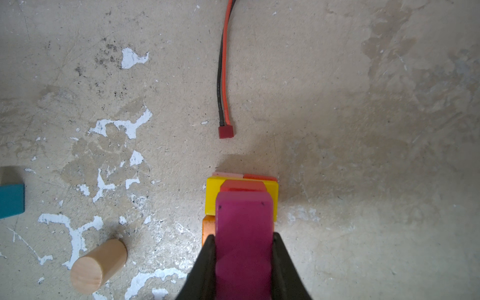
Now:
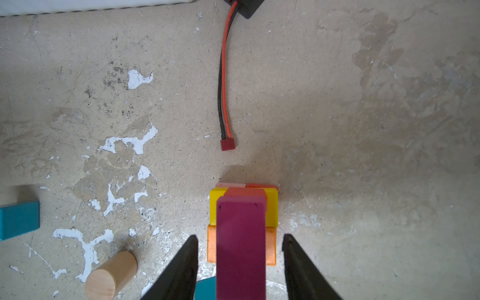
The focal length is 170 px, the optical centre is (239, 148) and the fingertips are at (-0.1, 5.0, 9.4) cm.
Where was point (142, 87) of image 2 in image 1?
[136, 67]
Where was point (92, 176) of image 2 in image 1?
[81, 160]
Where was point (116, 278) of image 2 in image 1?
[103, 266]
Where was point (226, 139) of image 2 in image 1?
[224, 127]
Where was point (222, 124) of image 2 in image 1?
[221, 110]
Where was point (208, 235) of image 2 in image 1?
[203, 227]
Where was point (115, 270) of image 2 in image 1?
[103, 258]
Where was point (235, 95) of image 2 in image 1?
[236, 80]
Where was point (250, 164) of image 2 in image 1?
[249, 154]
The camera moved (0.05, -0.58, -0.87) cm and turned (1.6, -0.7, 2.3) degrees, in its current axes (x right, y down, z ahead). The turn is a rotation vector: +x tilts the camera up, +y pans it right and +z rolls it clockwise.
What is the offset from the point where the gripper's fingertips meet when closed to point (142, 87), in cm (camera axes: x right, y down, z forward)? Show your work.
Same point in image 1: (136, 67)
Lens distortion: small, but non-square pixels can throw off triangulation
Depth ≈ 18.8 cm
Right of the camera ≈ -10.8 cm
Down from the camera ≈ -6.4 cm
From the fingertips = (right, down, depth) - fingertips = (-10.8, -6.4, 18.8) - (-0.1, 5.0, 9.4) = (-10.7, -11.4, 9.4) cm
Between the fingers? no
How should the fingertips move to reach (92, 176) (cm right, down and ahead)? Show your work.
Same point in image 1: (81, 160)
Lens distortion: small
Corrected for the turn = (81, 160) rotated by (-1.6, 0.7, -2.3) degrees = (85, 171)
Parallax in x = 85 - 92 = -7 px, too small to triangulate
Depth ≈ 18.7 cm
Right of the camera ≈ -16.3 cm
Down from the camera ≈ 2.9 cm
From the fingertips = (right, down, depth) - fingertips = (-16.3, 2.9, 18.7) - (-0.1, 5.0, 9.4) = (-16.2, -2.1, 9.3) cm
Between the fingers? no
